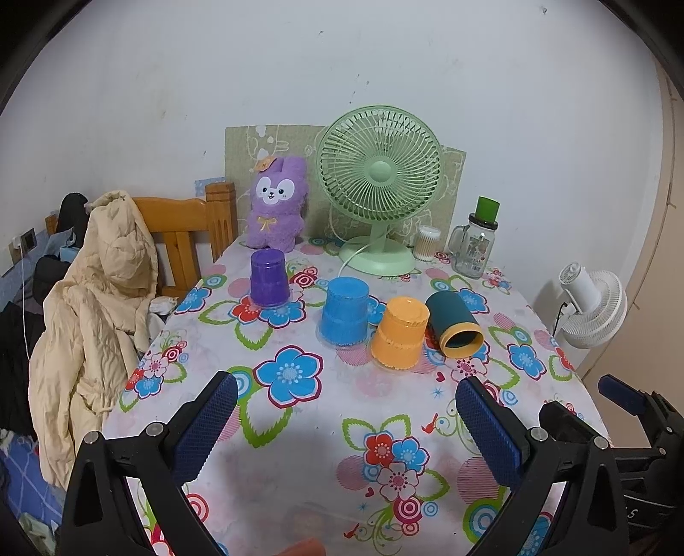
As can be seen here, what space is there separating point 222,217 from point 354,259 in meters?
0.348

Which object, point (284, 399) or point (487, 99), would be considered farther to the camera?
point (487, 99)

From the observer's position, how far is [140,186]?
1.794ft

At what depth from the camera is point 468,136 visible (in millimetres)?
513

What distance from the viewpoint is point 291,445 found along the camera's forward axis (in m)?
0.233

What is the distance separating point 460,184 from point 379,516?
69.4 cm

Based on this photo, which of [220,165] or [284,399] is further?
[220,165]

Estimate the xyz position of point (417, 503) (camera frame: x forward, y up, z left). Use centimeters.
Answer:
(18.6, -19.5, -7.0)

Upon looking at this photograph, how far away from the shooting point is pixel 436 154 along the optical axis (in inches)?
14.70

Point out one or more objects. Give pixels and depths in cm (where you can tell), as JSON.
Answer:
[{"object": "beige coat", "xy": [107, 300]}, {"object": "green lid", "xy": [487, 209], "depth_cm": 49.5}, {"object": "green desk fan", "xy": [378, 188], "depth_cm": 40.2}, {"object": "purple plush rabbit", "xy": [276, 202], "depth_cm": 52.9}]

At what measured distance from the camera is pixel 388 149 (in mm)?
369

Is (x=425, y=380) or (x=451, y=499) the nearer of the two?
(x=451, y=499)

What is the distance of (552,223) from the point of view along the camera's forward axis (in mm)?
625

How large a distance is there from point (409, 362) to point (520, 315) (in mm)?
327

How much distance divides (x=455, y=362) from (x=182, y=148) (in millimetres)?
781

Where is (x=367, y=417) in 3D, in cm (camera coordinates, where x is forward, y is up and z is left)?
(27.1, -13.2, -2.5)

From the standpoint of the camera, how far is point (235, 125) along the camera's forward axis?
499 mm

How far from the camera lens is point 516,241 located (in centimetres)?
66.9
